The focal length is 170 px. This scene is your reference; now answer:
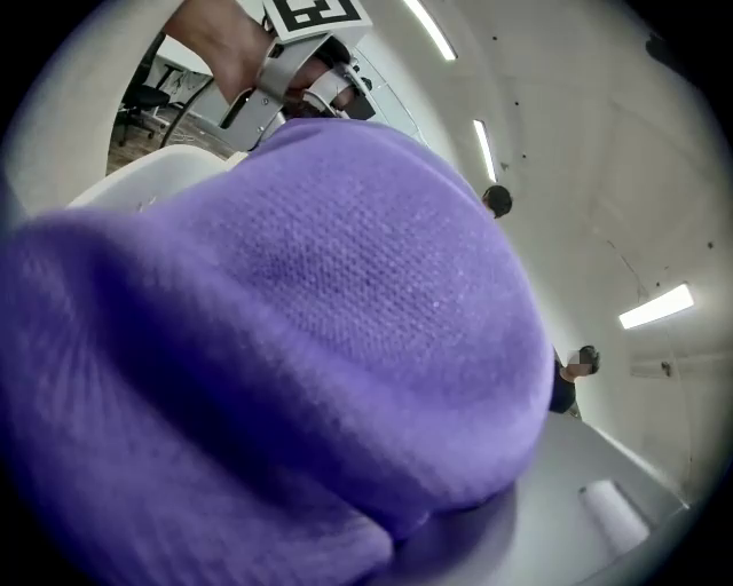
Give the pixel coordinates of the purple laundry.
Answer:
[345,321]

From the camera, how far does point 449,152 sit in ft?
9.092
